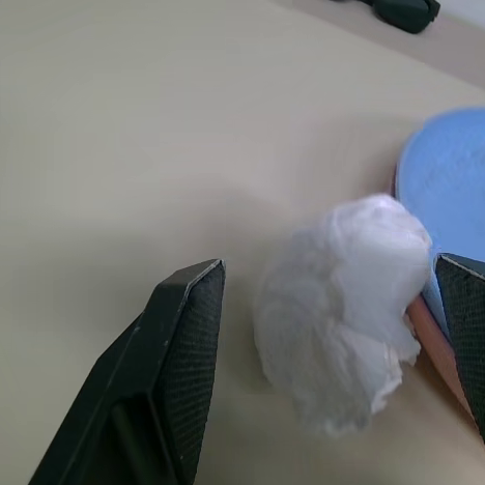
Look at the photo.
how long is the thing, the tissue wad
5.7 cm
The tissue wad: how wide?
4.0 cm
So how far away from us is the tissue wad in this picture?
9.3 cm
